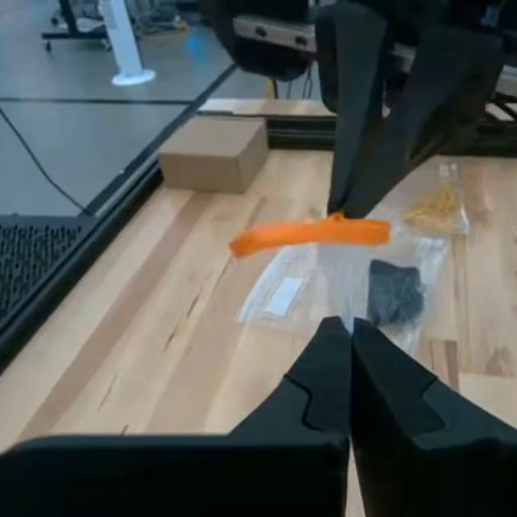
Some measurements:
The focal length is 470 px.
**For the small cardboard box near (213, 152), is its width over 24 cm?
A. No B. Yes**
A. No

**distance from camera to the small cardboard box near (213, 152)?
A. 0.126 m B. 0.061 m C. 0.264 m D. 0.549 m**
D. 0.549 m

